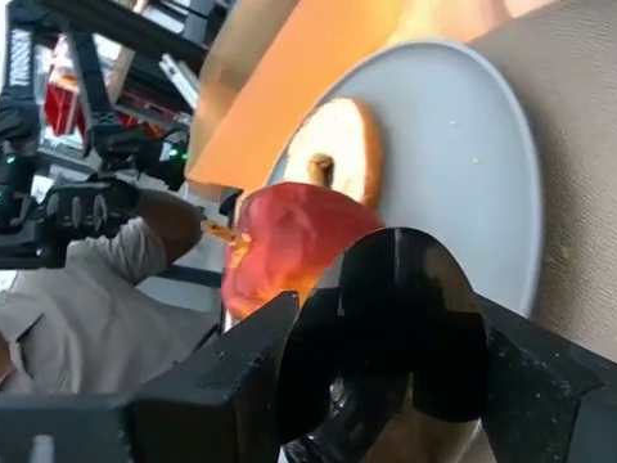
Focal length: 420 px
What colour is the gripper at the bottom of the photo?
The gripper is black.
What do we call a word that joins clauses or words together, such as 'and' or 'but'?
It is called a conjunction.
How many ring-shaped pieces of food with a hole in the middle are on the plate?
One
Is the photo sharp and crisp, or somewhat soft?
Somewhat soft
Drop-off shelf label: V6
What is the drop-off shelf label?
V6
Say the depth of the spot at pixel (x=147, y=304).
0.791 metres
